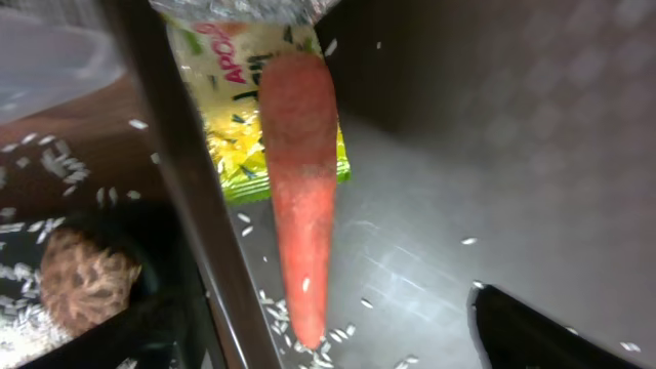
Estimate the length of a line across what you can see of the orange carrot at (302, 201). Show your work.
True span ≈ 2.4 cm
Opposite edges: (274, 205), (335, 197)
Span in the image = √((335 − 274)² + (205 − 197)²) = 62 px
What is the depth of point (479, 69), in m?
0.132
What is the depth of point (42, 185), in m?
0.158
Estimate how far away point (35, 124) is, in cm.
15.0
